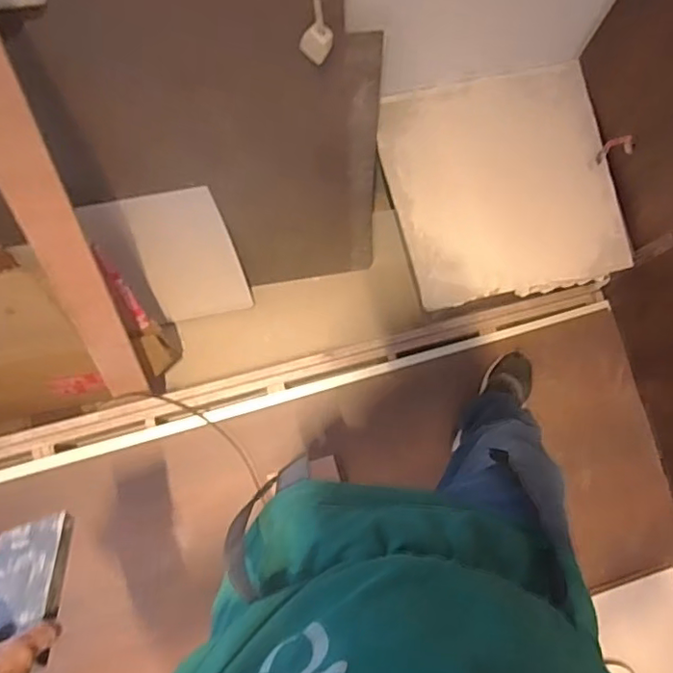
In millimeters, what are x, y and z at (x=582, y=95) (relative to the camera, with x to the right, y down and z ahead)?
(523, -501, 1176)

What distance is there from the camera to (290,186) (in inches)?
52.51

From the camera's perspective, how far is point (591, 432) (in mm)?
1292

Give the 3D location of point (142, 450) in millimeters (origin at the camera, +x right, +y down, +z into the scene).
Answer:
(-400, 249, 1271)

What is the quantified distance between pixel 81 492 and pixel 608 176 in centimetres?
128.3

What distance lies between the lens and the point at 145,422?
1.293 meters

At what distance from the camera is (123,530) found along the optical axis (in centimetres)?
124.6

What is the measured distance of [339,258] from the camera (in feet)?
5.293

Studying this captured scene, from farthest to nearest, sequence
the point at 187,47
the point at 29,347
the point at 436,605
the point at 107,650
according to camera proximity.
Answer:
the point at 29,347, the point at 107,650, the point at 187,47, the point at 436,605

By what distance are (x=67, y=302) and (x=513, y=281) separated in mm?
832

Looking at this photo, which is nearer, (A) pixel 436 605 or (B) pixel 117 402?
(A) pixel 436 605

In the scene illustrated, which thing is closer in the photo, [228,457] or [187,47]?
[187,47]

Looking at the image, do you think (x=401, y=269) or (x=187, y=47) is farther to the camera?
(x=401, y=269)

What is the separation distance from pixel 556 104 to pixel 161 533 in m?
1.234

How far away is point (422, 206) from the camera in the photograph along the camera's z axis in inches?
45.57

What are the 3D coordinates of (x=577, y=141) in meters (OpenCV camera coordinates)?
(0.516, -0.410, 1.179)

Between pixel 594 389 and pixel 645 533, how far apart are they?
1.148 feet

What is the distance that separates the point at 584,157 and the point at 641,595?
38.64 inches

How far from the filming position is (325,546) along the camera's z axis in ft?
1.391

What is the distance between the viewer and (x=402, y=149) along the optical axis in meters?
1.180

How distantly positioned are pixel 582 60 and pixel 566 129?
0.436 feet

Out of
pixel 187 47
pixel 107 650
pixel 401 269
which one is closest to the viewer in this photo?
pixel 187 47

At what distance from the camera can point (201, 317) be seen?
1.619 meters
